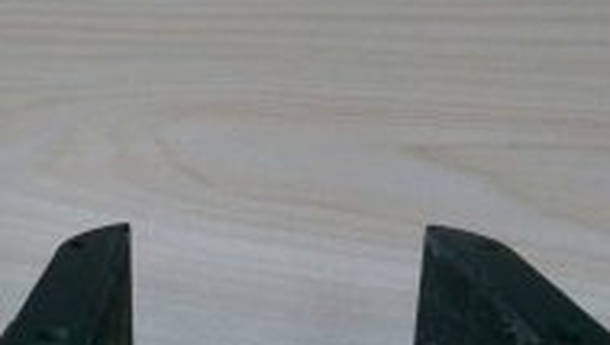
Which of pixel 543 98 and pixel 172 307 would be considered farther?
pixel 543 98

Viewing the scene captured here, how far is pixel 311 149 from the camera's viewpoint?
18.8cm

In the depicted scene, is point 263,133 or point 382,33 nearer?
point 263,133

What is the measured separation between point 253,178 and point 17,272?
6.5cm

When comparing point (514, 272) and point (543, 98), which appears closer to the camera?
point (514, 272)

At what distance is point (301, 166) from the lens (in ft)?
0.604

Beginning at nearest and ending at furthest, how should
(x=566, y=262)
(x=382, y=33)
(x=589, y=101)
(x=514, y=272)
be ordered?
(x=514, y=272)
(x=566, y=262)
(x=589, y=101)
(x=382, y=33)

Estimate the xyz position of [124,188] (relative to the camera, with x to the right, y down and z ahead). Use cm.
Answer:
(-4.9, 0.4, 18.5)

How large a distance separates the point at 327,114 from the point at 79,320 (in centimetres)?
13.0

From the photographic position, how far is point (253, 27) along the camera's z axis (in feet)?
0.729

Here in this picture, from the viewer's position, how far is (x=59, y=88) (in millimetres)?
214

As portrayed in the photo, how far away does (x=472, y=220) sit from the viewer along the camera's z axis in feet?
0.553

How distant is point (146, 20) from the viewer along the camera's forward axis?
231 mm

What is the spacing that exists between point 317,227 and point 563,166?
6.0 centimetres

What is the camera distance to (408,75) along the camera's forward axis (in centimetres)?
20.1

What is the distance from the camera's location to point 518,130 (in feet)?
0.606

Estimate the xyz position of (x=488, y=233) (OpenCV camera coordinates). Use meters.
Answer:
(0.041, 0.014, 0.166)

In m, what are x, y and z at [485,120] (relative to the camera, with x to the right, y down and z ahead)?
(0.045, -0.013, 0.188)

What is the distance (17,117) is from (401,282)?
4.98 inches

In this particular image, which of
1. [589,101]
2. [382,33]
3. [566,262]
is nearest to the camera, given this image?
[566,262]

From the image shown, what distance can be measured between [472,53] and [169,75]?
0.286 feet

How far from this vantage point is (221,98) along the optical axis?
0.204 m
